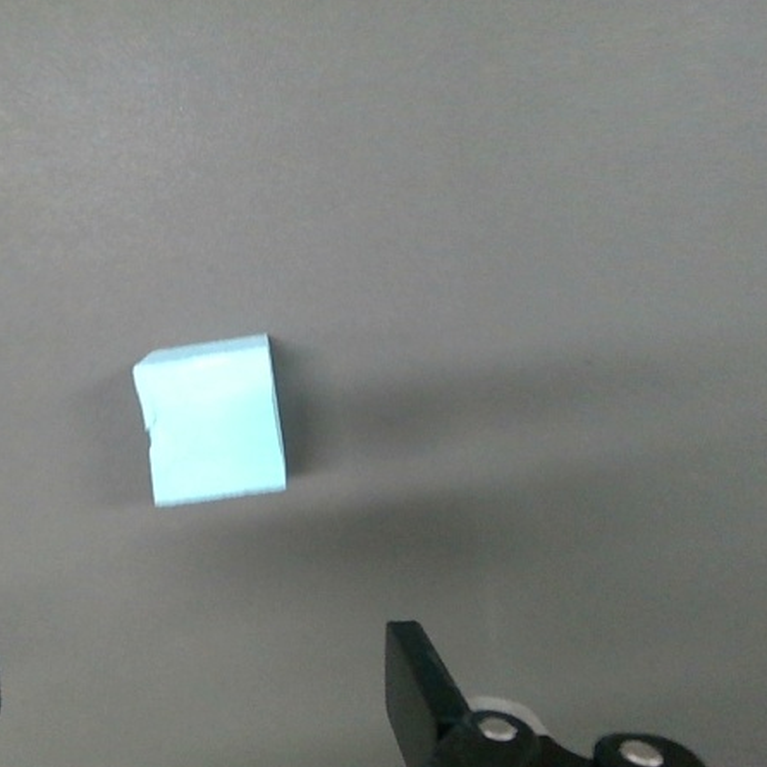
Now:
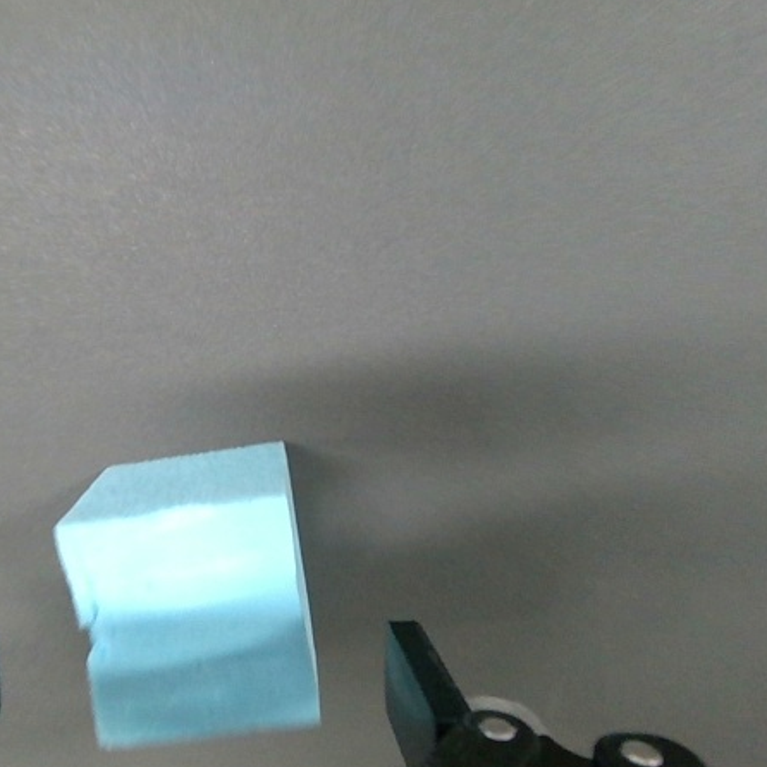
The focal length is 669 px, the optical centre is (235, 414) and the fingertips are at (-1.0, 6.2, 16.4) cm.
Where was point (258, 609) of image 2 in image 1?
[250, 417]
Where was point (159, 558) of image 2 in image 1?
[192, 386]
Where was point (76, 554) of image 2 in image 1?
[144, 382]
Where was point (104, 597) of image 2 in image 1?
[160, 411]
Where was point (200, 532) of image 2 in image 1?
[217, 370]
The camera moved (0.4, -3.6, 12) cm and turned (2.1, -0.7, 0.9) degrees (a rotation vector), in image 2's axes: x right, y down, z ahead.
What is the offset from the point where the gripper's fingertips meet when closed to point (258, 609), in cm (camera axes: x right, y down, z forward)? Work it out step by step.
In image 1: (250, 417)
Lens distortion: small
With the camera's turn undone = (250, 417) rotated by (-2.1, 0.7, -0.9) degrees = (258, 441)
Parallax in y = 441 − 609 = -168 px
Pixels from centre = 441 − 414 = 27 px
Depth = (focal length × move down − pixels from centre × move ahead) ÷ parallax = (669 × (-3.6) − 27 × 12) ÷ (-168) = (-2408.4 − 324) ÷ (-168) = -2732.4 ÷ (-168) = 16.3 cm
Right of the camera = (x − centre x) × depth ÷ focal length = (258 − 235) × 16.3 ÷ 669 = 0.6 cm
Down from the camera = (y − centre y) × depth ÷ focal length = (609 − 414) × 16.3 ÷ 669 = 4.8 cm
From the fingertips = (right, down, depth) − fingertips = (0.6, 4.8, 16.3) − (-1.0, 6.2, 16.4) = (1.6, -1.4, -0.1) cm
Is that point where the fingertips would close? maybe
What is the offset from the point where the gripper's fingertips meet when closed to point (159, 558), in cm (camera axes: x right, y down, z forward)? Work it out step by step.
In image 1: (192, 386)
Lens distortion: small
With the camera's turn undone = (192, 386) rotated by (-2.1, 0.7, -0.9) degrees = (200, 411)
Parallax in y = 411 − 558 = -147 px
Pixels from centre = 411 − 414 = -3 px
Depth = (focal length × move down − pixels from centre × move ahead) ÷ parallax = (669 × (-3.6) − (-3) × 12) ÷ (-147) = (-2408.4 − (-36)) ÷ (-147) = -2372.4 ÷ (-147) = 16.1 cm
Right of the camera = (x − centre x) × depth ÷ focal length = (159 − 235) × 16.1 ÷ 669 = -1.8 cm
Down from the camera = (y − centre y) × depth ÷ focal length = (558 − 414) × 16.1 ÷ 669 = 3.5 cm
From the fingertips = (right, down, depth) − fingertips = (-1.8, 3.5, 16.1) − (-1.0, 6.2, 16.4) = (-0.8, -2.7, -0.3) cm
Is that point where the fingertips would close? no
